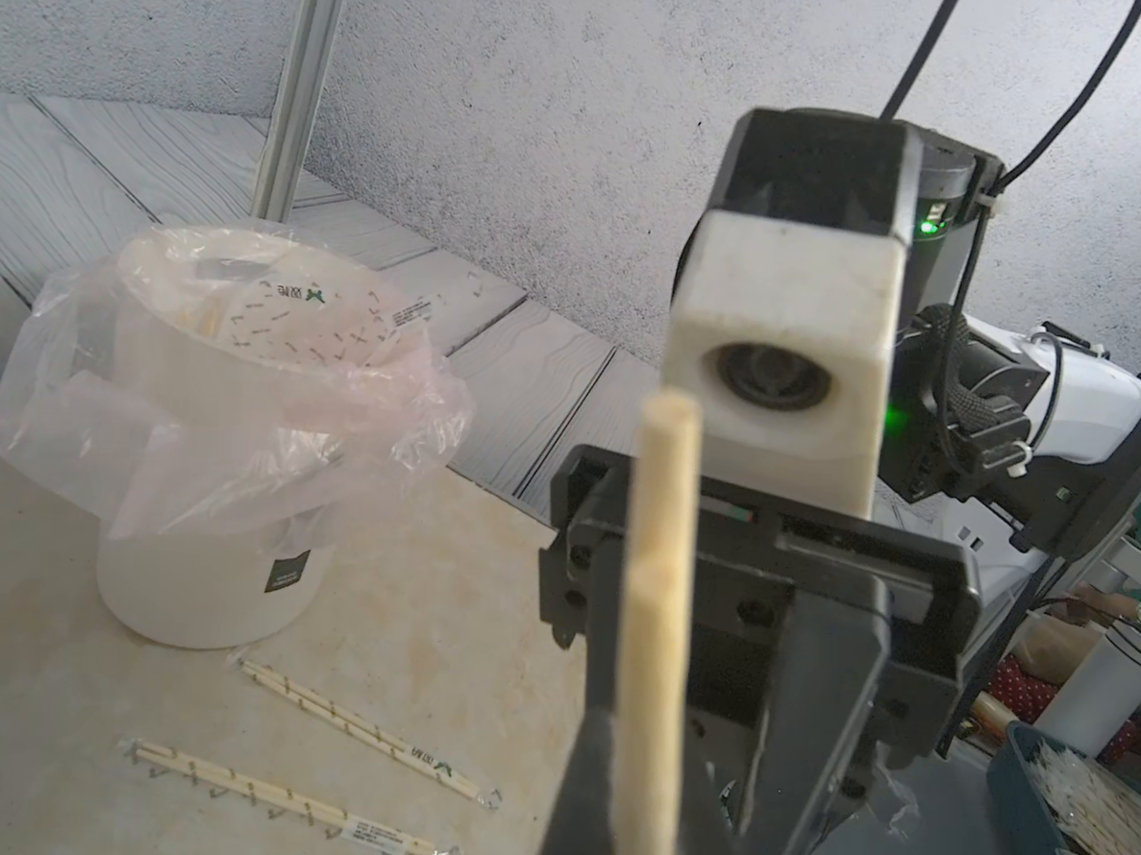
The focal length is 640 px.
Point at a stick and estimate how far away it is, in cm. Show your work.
Position in the image: (309, 701)
Edge pixels: (240, 665), (498, 802)
Size in pixels = √((498 − 240)² + (802 − 665)²) = 292 px
True size ≈ 21.1 cm
Depth = focal length × true size / size in pixels = 640 × 21.1 / 292 = 46.2 cm
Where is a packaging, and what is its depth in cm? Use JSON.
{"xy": [232, 393], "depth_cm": 37.2}
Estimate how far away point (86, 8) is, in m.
0.53
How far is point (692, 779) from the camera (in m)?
0.08
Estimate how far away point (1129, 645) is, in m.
0.71
